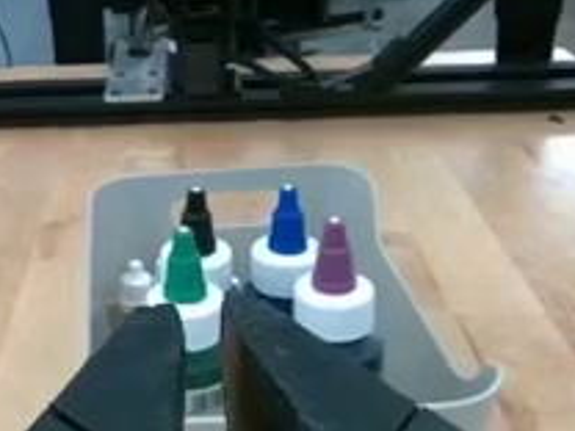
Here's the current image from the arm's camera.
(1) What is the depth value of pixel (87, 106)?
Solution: The distance between the lens and pixel (87, 106) is 74.8 centimeters.
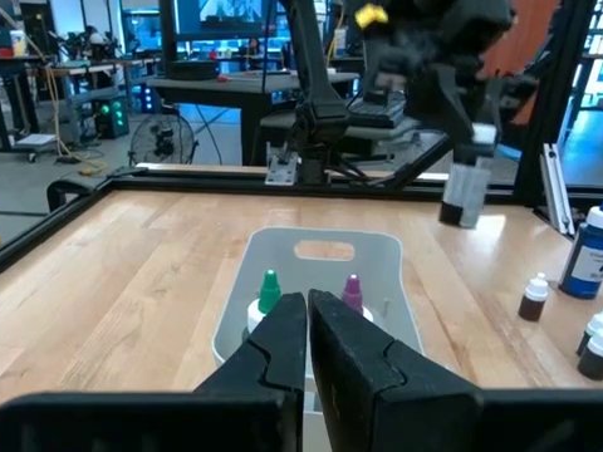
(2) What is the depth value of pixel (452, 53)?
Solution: The distance between the lens and pixel (452, 53) is 43.1 centimeters.
